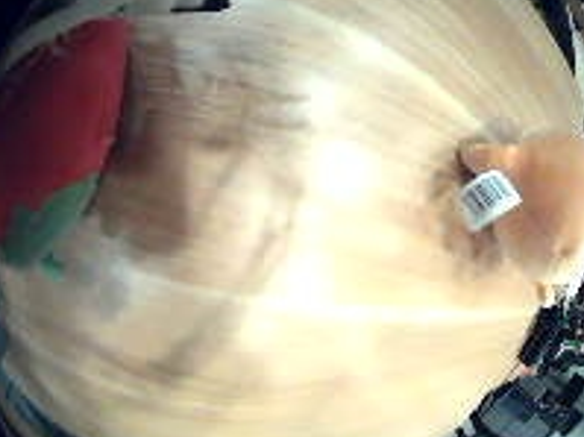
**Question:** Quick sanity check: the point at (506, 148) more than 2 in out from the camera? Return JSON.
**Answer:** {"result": true}

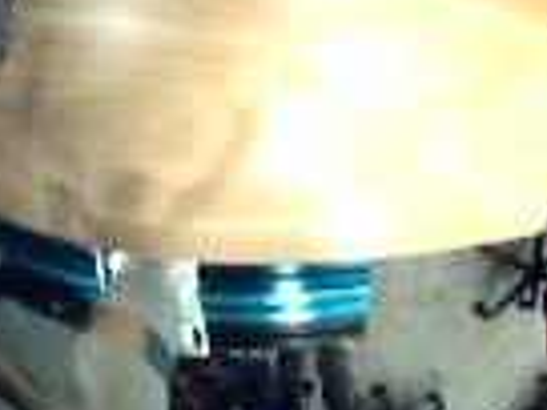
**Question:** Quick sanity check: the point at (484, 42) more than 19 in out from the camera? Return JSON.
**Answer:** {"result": false}

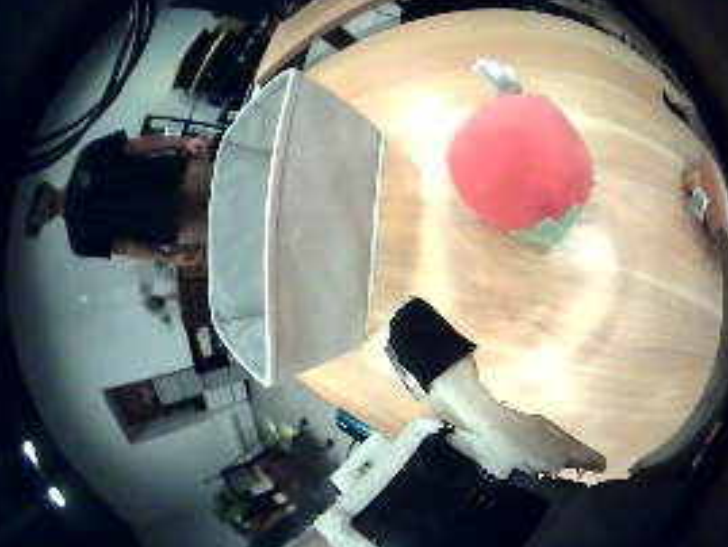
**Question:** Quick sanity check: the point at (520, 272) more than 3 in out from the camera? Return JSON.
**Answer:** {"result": true}

